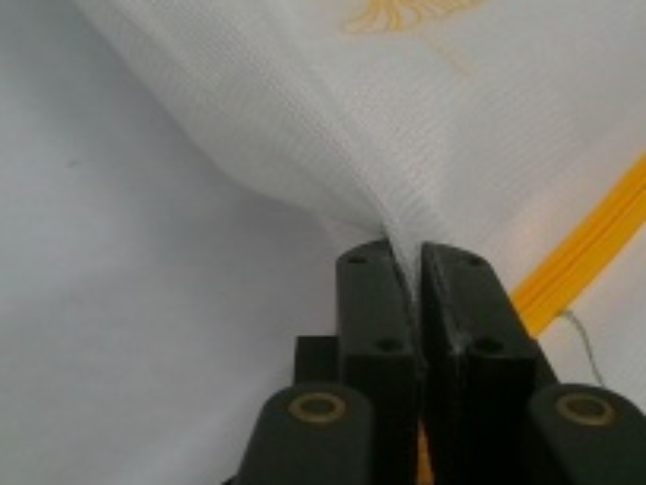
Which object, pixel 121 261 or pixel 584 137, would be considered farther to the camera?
pixel 584 137

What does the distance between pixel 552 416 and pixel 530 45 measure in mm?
124

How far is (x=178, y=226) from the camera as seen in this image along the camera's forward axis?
126 mm

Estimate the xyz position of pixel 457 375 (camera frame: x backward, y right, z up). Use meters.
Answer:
(-0.079, 0.016, -0.015)

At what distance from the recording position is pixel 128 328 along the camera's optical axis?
0.400 feet

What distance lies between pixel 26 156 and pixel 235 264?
0.042 meters

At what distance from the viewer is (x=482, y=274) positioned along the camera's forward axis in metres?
0.097

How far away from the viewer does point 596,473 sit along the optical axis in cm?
6.0

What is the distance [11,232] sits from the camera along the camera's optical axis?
0.121 metres

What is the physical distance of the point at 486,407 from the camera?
7.8cm

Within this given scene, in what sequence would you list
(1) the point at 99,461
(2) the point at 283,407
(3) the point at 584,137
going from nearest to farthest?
1. (2) the point at 283,407
2. (1) the point at 99,461
3. (3) the point at 584,137

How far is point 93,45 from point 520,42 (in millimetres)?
99

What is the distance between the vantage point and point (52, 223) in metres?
0.123

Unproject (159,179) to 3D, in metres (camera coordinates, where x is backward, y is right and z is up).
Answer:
(-0.126, -0.029, 0.011)

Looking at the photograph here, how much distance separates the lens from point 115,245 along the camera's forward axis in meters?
0.126

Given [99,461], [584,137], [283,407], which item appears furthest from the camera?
[584,137]

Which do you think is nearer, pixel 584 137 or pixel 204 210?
pixel 204 210

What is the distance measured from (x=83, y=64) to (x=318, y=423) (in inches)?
3.74

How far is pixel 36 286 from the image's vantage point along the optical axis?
11.9 cm

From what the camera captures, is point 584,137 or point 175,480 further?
point 584,137

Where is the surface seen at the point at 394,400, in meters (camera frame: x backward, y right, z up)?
(-0.079, 0.008, -0.019)
